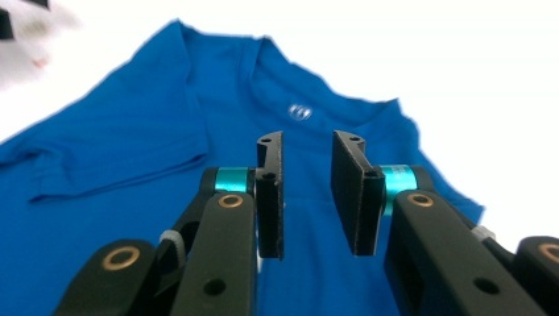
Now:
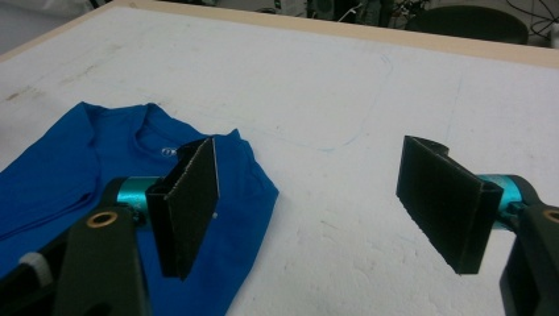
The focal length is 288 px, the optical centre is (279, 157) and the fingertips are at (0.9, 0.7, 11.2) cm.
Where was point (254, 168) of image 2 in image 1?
[423, 158]
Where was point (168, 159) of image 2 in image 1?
[299, 123]
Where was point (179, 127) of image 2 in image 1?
[305, 77]
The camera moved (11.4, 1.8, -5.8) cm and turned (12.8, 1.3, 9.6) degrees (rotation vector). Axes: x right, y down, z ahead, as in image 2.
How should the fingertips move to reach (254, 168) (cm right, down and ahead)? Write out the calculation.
Same point in image 1: (423, 158)
Lens distortion: small
Corrected for the turn = (423, 158) rotated by (-12.8, -1.3, -9.6) degrees = (421, 199)
Parallax in x = 421 − 254 = 167 px
Pixels from centre = 421 − 279 = 142 px
Depth = (focal length × move right − pixels from centre × move ahead) / parallax = (288 × 11.4 − 142 × (-5.8)) / 167 = (3283.2 − (-823.6)) / 167 = 4106.8 / 167 = 24.6 cm
Right of the camera = (x − centre x) × depth / focal length = (254 − 279) × 24.6 / 288 = -2.1 cm
Down from the camera = (y − centre y) × depth / focal length = (168 − 157) × 24.6 / 288 = 0.9 cm
Offset = (right, down, depth) − fingertips = (-2.1, 0.9, 24.6) − (0.9, 0.7, 11.2) = (-3.0, 0.2, 13.4) cm
Between the fingers? no
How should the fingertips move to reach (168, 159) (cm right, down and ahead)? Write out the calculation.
Same point in image 1: (299, 123)
Lens distortion: small
Corrected for the turn = (299, 123) rotated by (-12.8, -1.3, -9.6) degrees = (292, 185)
Parallax in x = 292 − 168 = 124 px
Pixels from centre = 292 − 279 = 13 px
Depth = (focal length × move right − pixels from centre × move ahead) / parallax = (288 × 11.4 − 13 × (-5.8)) / 124 = (3283.2 − (-75.4)) / 124 = 3358.6 / 124 = 27.1 cm
Right of the camera = (x − centre x) × depth / focal length = (168 − 279) × 27.1 / 288 = -10.4 cm
Down from the camera = (y − centre y) × depth / focal length = (159 − 157) × 27.1 / 288 = 0.2 cm
Offset = (right, down, depth) − fingertips = (-10.4, 0.2, 27.1) − (0.9, 0.7, 11.2) = (-11.3, -0.5, 15.9) cm
Between the fingers? no
